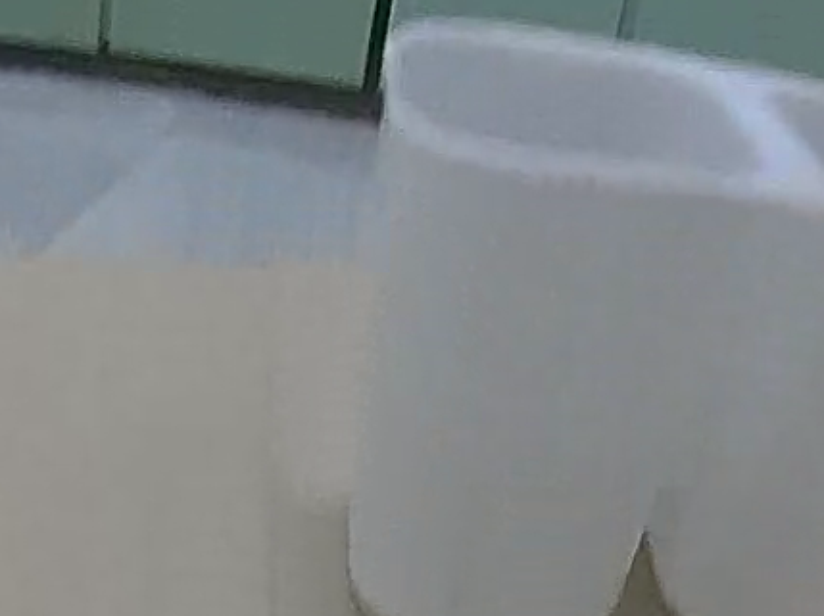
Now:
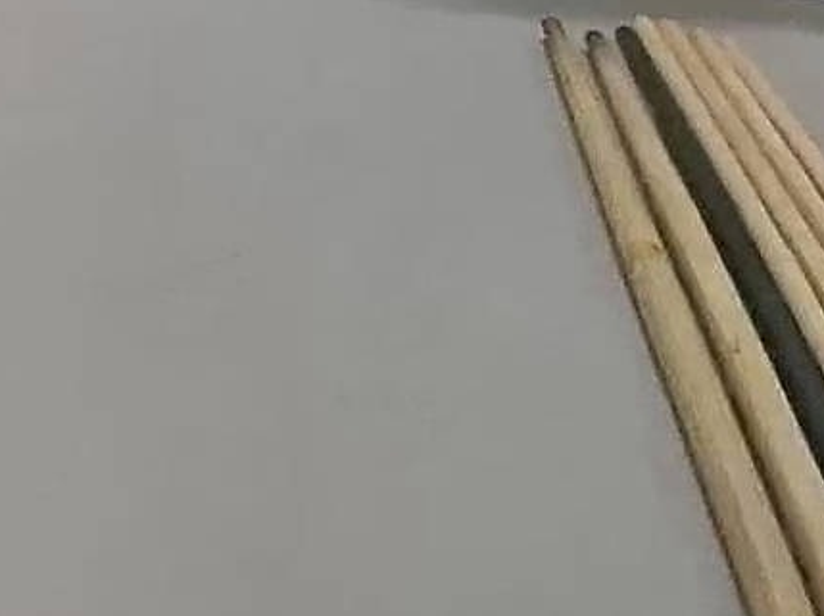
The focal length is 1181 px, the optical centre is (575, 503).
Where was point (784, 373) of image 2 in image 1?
out of view
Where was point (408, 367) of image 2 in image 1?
out of view
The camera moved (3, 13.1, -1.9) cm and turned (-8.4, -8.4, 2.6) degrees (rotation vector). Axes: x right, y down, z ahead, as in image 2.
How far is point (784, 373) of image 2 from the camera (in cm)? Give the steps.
Match in image 1: out of view, so can't triangulate
Estimated depth ≈ 18.5 cm
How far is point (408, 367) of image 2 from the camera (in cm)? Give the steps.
Match in image 1: out of view, so can't triangulate
Estimated depth ≈ 18.3 cm
